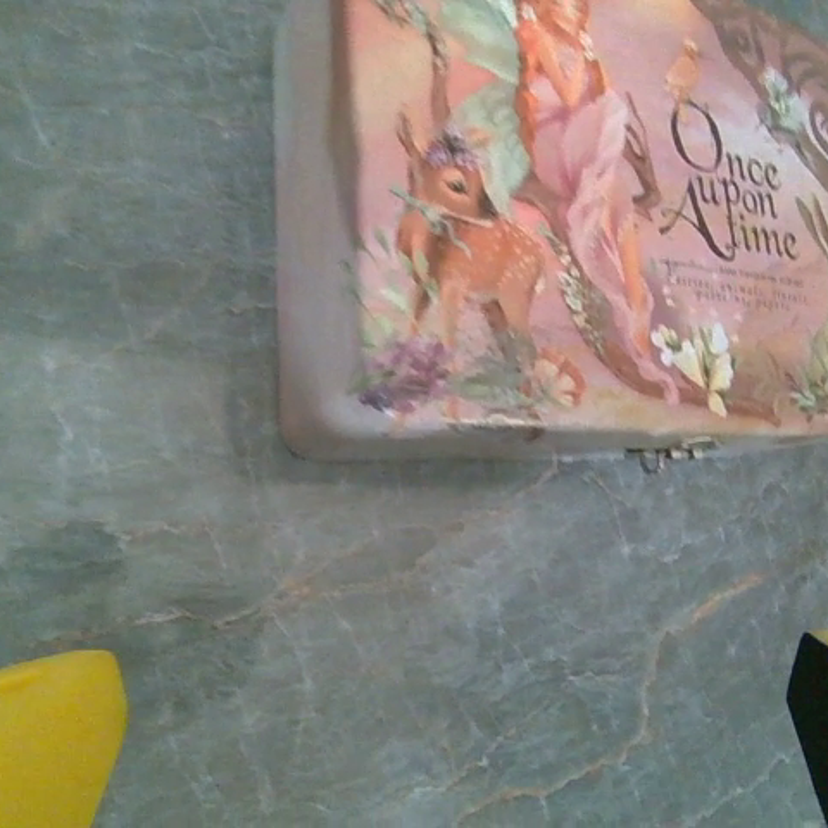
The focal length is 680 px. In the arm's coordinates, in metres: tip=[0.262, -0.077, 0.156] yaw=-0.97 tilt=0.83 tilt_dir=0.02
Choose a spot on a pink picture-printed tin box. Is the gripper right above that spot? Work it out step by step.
Pink picture-printed tin box: at (578, 228)
Going straight down, the gripper lands at: (224, 611)
Offset right in the picture: about 0.081 m
Offset up in the picture: about 0.114 m
Picture right, in the arm's axes = (cos(yaw), sin(yaw)) = (cos(-0.97), sin(-0.97)) = (0.565, -0.825)
Picture up, in the arm's axes = (-sin(yaw), cos(yaw)) = (0.825, 0.565)
Move = offset right * picture right + offset up * picture up = 0.081 * (0.565, -0.825) + 0.114 * (0.825, 0.565) = (0.140, -0.002) m
New position = tip + move = (0.262, -0.077) + (0.140, -0.002) = (0.402, -0.079) m
Distance to move = sqrt(0.140^2 + (-0.002)^2) = 0.140 m
Lined up (within 0.02 m)? 0.140 >= 0.02, so no
